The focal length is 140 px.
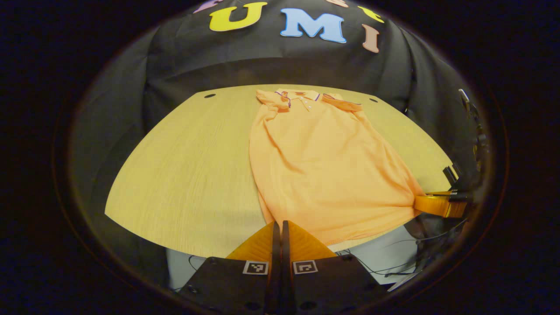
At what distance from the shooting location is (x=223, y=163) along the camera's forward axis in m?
0.23

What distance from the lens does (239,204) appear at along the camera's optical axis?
0.583 feet

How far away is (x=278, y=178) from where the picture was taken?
8.23 inches

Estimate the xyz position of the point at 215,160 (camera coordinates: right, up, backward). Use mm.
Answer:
(-121, -1, -238)

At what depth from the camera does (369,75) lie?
62.5 centimetres

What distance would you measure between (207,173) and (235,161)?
56 mm

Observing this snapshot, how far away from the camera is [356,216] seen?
0.528ft

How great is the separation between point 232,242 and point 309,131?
28.3 centimetres

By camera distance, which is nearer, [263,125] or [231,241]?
[231,241]

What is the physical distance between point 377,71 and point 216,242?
1.19 metres

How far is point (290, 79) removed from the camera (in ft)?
2.21

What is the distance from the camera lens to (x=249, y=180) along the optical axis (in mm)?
208

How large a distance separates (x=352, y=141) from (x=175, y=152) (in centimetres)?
40.4

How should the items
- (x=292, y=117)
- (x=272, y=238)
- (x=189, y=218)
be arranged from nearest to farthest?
(x=272, y=238) → (x=189, y=218) → (x=292, y=117)

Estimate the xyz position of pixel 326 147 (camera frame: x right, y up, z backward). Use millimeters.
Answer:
(91, 29, -266)

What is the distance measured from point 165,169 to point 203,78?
732mm

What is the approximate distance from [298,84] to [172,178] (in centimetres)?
79.2

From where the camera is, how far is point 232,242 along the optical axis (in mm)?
136

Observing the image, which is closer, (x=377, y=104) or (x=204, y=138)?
(x=204, y=138)

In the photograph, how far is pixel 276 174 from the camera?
216 mm

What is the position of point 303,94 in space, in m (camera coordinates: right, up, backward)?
(0.093, 0.304, -0.507)

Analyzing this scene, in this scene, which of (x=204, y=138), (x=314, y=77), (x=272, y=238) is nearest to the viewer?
(x=272, y=238)
